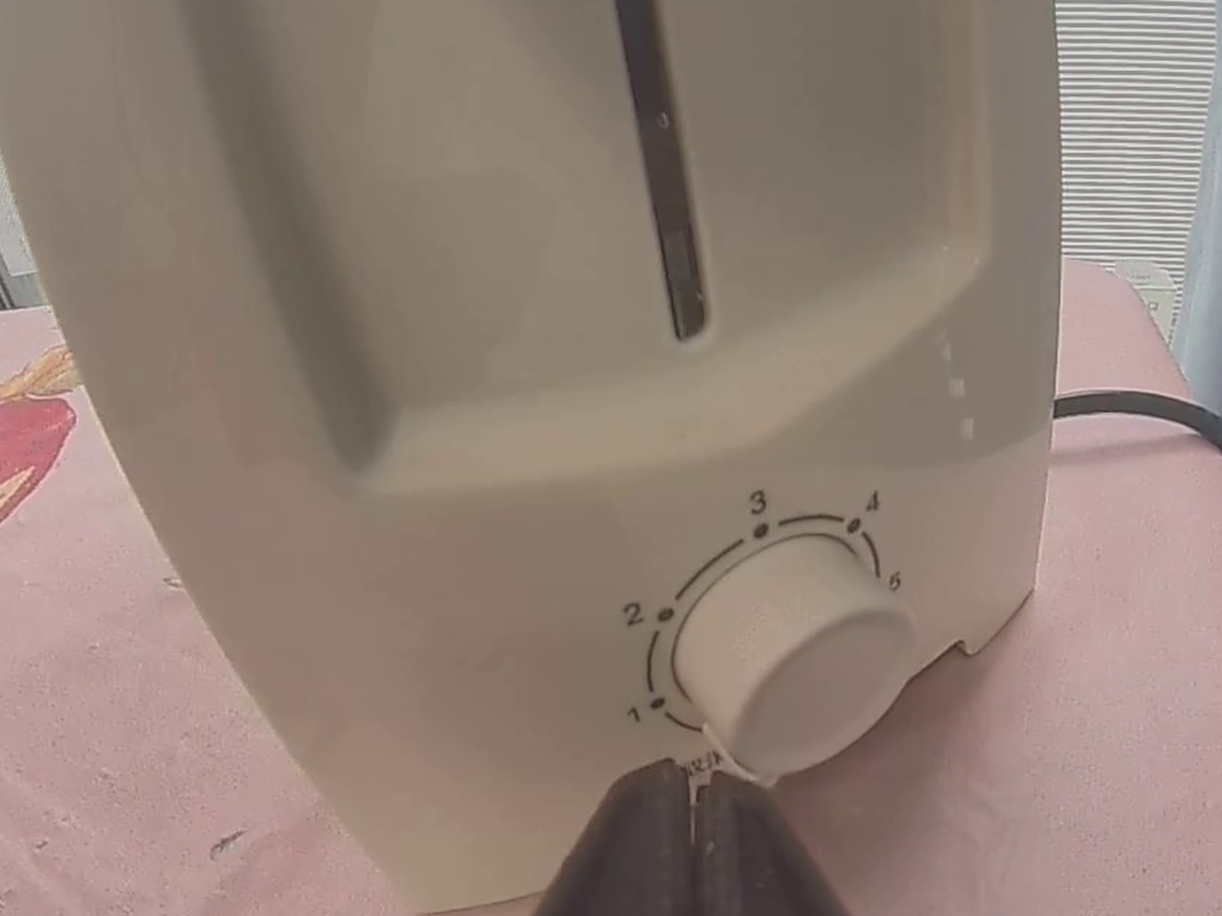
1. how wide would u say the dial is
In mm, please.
About 28 mm.
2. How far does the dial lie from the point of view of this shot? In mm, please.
About 81 mm.
